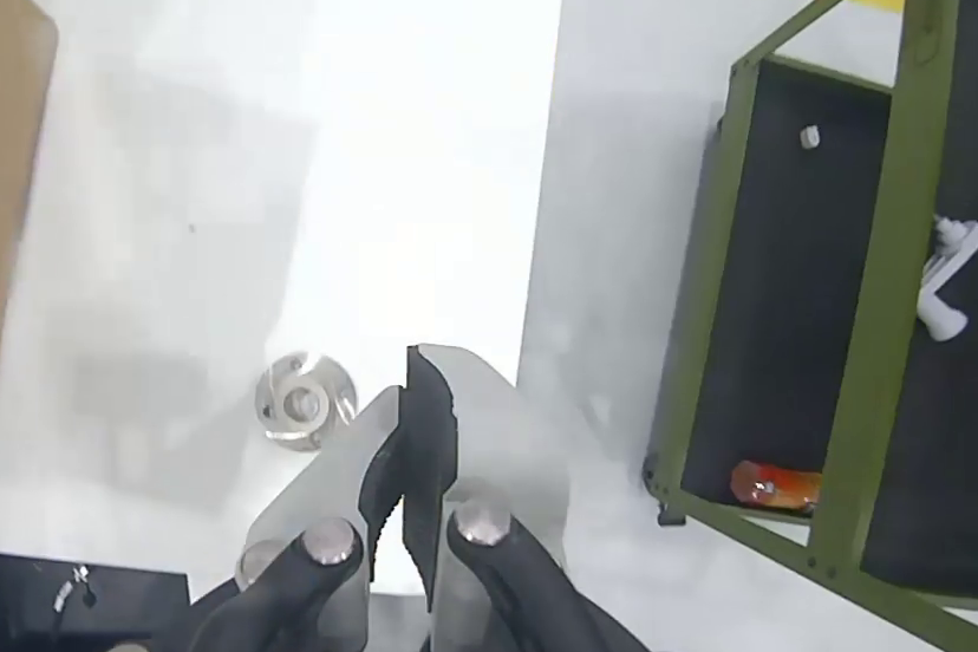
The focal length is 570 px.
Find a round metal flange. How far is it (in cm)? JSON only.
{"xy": [306, 397], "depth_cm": 30.9}
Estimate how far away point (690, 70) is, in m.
0.924
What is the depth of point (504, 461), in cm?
9.4
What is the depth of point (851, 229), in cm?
82.3
